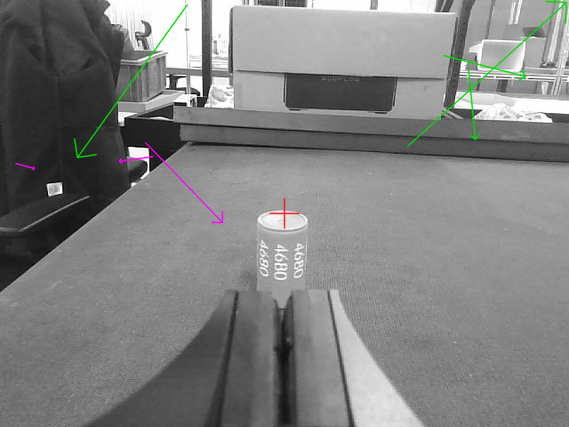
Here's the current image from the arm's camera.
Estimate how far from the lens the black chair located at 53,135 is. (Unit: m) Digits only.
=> 0.983
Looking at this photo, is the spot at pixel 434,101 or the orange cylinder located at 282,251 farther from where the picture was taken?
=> spot at pixel 434,101
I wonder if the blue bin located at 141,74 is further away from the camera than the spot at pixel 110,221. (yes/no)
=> Yes.
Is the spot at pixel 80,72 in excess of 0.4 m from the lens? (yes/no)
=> Yes.
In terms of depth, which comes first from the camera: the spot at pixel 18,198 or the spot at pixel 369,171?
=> spot at pixel 369,171
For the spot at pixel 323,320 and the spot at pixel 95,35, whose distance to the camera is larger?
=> spot at pixel 95,35
